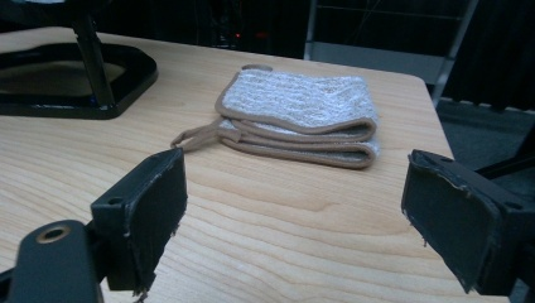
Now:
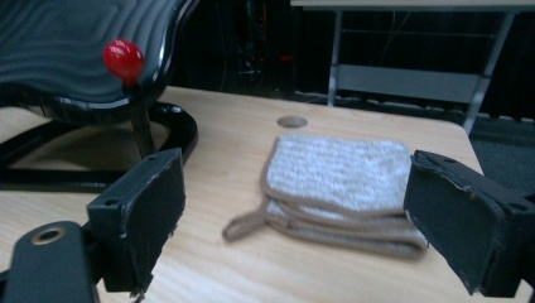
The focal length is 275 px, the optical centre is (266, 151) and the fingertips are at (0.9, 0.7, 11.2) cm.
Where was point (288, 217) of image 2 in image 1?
[240, 132]
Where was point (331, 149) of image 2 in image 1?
[291, 82]
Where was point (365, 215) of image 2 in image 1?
[318, 130]
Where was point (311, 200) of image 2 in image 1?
[265, 117]
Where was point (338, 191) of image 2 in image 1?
[294, 112]
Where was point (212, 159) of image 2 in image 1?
[170, 93]
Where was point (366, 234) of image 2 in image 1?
[318, 146]
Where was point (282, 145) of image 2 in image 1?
[241, 77]
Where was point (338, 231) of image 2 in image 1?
[291, 145]
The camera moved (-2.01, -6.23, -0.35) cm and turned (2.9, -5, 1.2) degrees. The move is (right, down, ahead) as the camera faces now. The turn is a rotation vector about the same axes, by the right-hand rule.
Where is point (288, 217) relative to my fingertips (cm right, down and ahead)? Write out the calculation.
Same point in image 1: (240, 132)
Lens distortion: small
With the camera's turn undone = (240, 132) rotated by (-2.9, 5, -1.2) degrees = (264, 146)
Parallax in y = 146 - 217 = -71 px
Pixels from centre = 146 - 151 = -5 px
Depth = (focal length · move down - pixels from centre · move ahead) / parallax = (275 · (-6.23) - (-5) · (-0.35)) / (-71) = (-1713.25 - 1.75) / (-71) = -1715 / (-71) = 24.2 cm
Right of the camera = (x - centre x) · depth / focal length = (288 - 266) · 24.2 / 275 = 1.9 cm
Down from the camera = (y - centre y) · depth / focal length = (217 - 151) · 24.2 / 275 = 5.8 cm
Offset = (right, down, depth) - fingertips = (1.9, 5.8, 24.2) - (0.9, 0.7, 11.2) = (1.0, 5.1, 13.0) cm
Between the fingers? no
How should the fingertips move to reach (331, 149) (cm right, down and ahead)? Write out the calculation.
Same point in image 1: (291, 82)
Lens distortion: small
With the camera's turn undone = (291, 82) rotated by (-2.9, 5, -1.2) degrees = (314, 95)
Parallax in y = 95 - 149 = -54 px
Pixels from centre = 95 - 151 = -56 px
Depth = (focal length · move down - pixels from centre · move ahead) / parallax = (275 · (-6.23) - (-56) · (-0.35)) / (-54) = (-1713.25 - 19.6) / (-54) = -1732.85 / (-54) = 32.1 cm
Right of the camera = (x - centre x) · depth / focal length = (331 - 266) · 32.1 / 275 = 7.6 cm
Down from the camera = (y - centre y) · depth / focal length = (149 - 151) · 32.1 / 275 = -0.2 cm
Offset = (right, down, depth) - fingertips = (7.6, -0.2, 32.1) - (0.9, 0.7, 11.2) = (6.7, -0.9, 20.9) cm
Between the fingers? no
